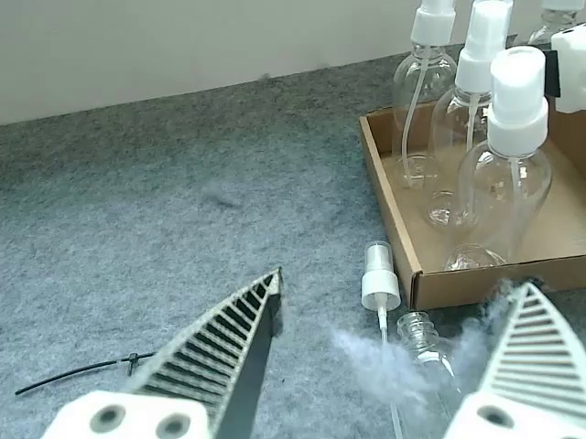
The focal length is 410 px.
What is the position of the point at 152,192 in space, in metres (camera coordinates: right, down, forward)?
(-0.123, -0.023, 0.364)

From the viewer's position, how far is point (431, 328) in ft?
0.73

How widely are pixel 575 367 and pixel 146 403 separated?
8.3 centimetres

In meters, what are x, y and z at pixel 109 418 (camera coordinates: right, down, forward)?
(-0.033, 0.036, 0.075)

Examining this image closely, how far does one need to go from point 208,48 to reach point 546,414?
1.456 ft

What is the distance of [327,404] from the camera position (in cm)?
22.3

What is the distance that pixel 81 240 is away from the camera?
1.116 ft

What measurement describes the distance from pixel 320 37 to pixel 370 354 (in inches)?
13.04

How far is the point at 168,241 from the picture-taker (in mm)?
322

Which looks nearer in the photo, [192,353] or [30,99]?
[192,353]

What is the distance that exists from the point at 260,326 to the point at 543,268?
0.590 ft

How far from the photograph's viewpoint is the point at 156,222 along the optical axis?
1.111 ft

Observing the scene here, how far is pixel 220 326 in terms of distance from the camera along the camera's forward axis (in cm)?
10.5

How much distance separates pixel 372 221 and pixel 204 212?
5.31 inches

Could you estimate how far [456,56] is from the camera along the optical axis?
16.71 inches

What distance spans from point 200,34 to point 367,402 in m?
0.38

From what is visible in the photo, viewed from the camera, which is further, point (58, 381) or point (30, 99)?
point (30, 99)

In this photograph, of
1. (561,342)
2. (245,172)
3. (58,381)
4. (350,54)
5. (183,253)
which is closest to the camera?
(561,342)

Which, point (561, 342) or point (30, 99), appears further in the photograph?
point (30, 99)

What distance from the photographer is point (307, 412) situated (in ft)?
0.73

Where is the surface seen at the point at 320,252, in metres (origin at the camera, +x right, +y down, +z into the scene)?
(0.020, 0.024, 0.291)

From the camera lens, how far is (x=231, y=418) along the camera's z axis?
86mm

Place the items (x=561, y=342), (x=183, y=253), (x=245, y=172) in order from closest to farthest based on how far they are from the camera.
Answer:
(x=561, y=342)
(x=183, y=253)
(x=245, y=172)
